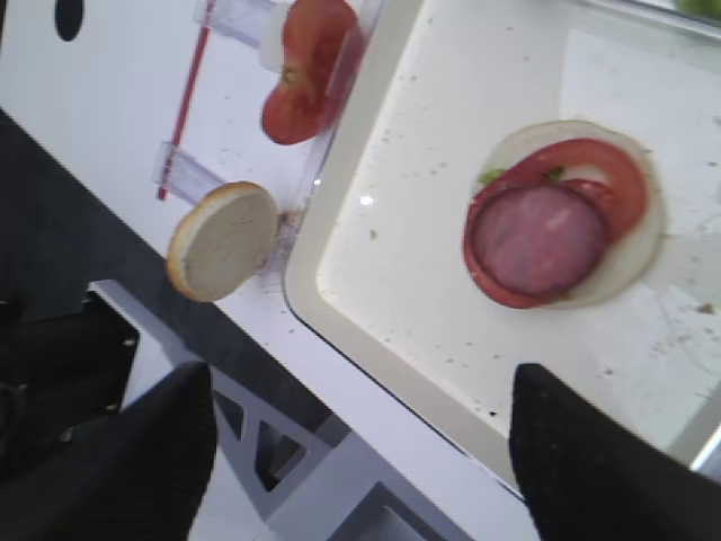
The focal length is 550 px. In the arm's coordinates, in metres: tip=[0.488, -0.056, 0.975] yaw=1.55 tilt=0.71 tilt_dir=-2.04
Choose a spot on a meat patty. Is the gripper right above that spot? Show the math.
Meat patty: at (539, 241)
Spot straight below the gripper: (597, 296)
Offset right in the picture ≈ -0.021 m
Offset up in the picture ≈ 0.027 m
Picture right, in the arm's axes = (cos(yaw), sin(yaw)) = (cos(1.55), sin(1.55)) = (0.021, 1.000)
Picture up, in the arm's axes = (-sin(yaw), cos(yaw)) = (-1.000, 0.021)
Move = offset right · picture right + offset up · picture up = -0.021 · (0.021, 1.000) + 0.027 · (-1.000, 0.021) = (-0.027, -0.020) m
New position = tip + move = (0.488, -0.056) + (-0.027, -0.020) = (0.461, -0.076) m
Length of the move = √((-0.027)² + (-0.020)²) = 0.034 m
Lined up (within 0.02 m)? 0.034 ≥ 0.02, so no
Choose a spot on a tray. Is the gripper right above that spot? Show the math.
Tray: at (459, 73)
Spot straight below the gripper: (597, 296)
Offset right in the picture ≈ -0.081 m
Offset up in the picture ≈ 0.117 m
Picture right, in the arm's axes = (cos(yaw), sin(yaw)) = (cos(1.55), sin(1.55)) = (0.021, 1.000)
Picture up, in the arm's axes = (-sin(yaw), cos(yaw)) = (-1.000, 0.021)
Move = offset right · picture right + offset up · picture up = -0.081 · (0.021, 1.000) + 0.117 · (-1.000, 0.021) = (-0.119, -0.079) m
New position = tip + move = (0.488, -0.056) + (-0.119, -0.079) = (0.369, -0.135) m
Length of the move = √((-0.119)² + (-0.079)²) = 0.143 m
Lined up (within 0.02 m)? 0.143 ≥ 0.02, so no
